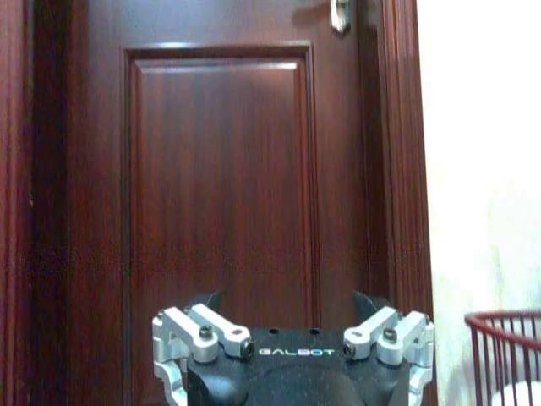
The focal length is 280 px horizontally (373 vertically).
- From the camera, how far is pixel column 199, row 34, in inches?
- 26 inches
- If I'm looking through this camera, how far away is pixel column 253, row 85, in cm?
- 65 centimeters
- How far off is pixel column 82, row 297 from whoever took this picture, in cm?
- 60 centimeters
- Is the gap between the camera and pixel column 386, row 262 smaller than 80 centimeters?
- Yes
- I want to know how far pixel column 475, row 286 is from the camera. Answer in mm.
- 551 millimeters
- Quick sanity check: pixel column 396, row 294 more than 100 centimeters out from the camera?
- No
